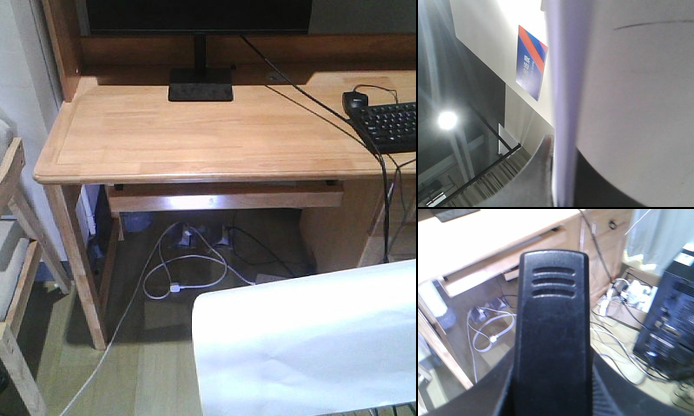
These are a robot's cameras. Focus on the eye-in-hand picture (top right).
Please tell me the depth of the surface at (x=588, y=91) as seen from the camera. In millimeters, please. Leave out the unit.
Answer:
340
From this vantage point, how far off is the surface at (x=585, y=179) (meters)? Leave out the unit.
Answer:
0.08
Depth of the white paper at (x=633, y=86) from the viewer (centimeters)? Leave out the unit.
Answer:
30
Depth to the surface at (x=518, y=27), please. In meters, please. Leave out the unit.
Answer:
1.53
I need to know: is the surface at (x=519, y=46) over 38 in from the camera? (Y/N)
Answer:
Y.
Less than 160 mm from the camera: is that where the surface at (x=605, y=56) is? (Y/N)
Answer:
N.
